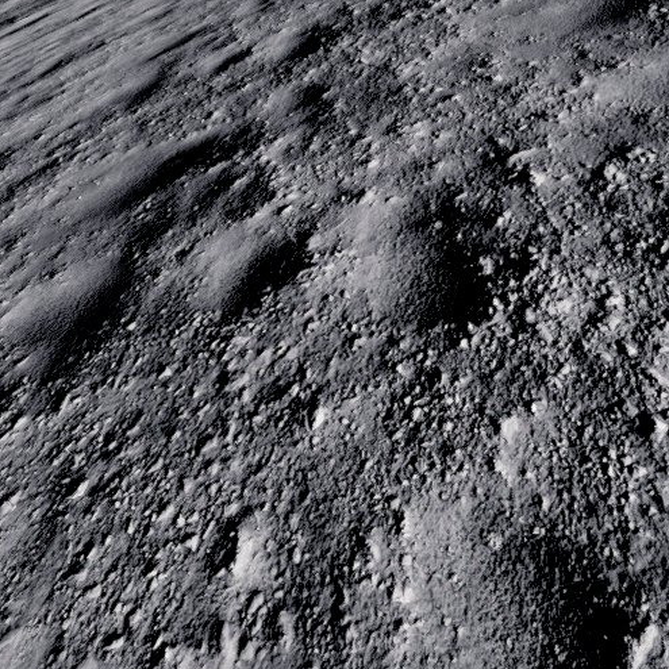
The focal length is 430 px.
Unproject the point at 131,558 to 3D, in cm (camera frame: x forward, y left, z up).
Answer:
(161, 76, -84)

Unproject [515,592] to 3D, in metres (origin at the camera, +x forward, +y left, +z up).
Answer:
(1.25, -0.53, -0.75)

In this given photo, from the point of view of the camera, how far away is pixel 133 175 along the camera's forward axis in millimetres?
3898

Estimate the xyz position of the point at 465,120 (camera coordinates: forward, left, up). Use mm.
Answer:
(2940, -887, 1442)

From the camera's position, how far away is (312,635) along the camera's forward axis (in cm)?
131

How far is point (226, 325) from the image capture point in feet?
7.51

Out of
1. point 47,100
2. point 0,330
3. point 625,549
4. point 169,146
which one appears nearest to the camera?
point 625,549

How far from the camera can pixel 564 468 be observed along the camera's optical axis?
142cm

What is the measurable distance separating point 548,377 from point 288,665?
130 cm

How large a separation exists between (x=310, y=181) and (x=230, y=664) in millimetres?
2656

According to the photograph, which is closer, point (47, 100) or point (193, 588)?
point (193, 588)

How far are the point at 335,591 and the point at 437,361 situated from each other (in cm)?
93

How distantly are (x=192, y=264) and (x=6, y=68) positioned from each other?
32.8ft

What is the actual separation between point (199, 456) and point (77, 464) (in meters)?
0.62

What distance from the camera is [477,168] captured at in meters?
2.57

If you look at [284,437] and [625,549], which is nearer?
[625,549]

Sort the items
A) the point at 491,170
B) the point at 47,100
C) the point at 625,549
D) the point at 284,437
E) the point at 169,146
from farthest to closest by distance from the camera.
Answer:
the point at 47,100, the point at 169,146, the point at 491,170, the point at 284,437, the point at 625,549

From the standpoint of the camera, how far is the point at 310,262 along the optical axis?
7.97 feet

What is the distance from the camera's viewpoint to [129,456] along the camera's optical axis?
1917 mm

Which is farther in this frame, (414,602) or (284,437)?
(284,437)

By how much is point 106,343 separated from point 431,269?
1851 mm

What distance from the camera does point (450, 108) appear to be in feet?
10.2

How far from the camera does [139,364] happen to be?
2.28 metres
